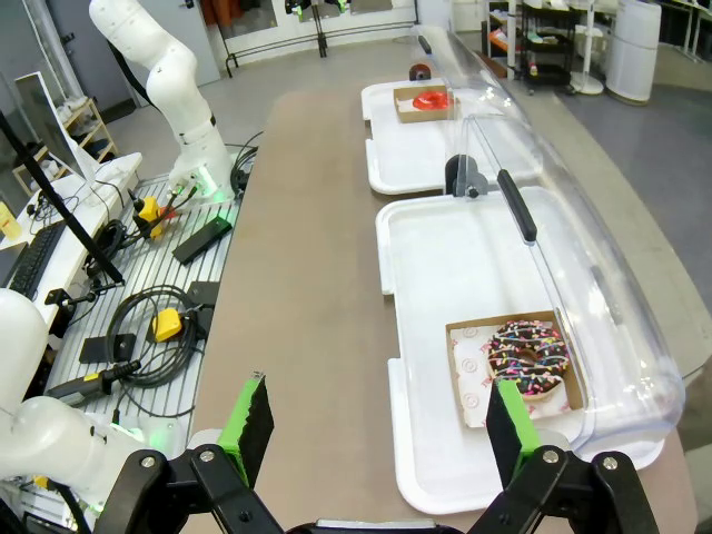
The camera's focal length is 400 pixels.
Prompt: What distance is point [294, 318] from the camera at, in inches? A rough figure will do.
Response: Close to 22 inches.

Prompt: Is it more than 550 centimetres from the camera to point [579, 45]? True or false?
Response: false

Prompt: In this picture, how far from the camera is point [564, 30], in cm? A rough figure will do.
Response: It's 248 centimetres away.

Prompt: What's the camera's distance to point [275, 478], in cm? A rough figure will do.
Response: About 41 centimetres from the camera.

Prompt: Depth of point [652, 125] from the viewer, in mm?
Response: Roughly 2269 millimetres.

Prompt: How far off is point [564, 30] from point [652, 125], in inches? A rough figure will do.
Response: It's about 40 inches.

